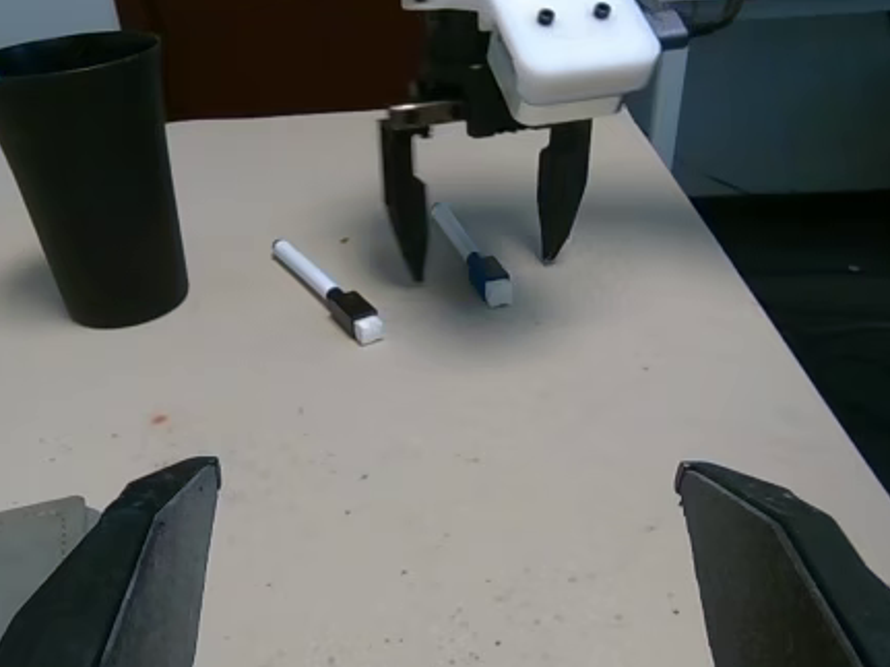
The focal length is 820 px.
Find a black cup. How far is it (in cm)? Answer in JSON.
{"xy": [73, 102], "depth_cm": 31.0}
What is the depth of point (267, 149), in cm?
57.5
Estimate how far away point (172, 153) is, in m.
0.590
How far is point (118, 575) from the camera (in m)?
0.088
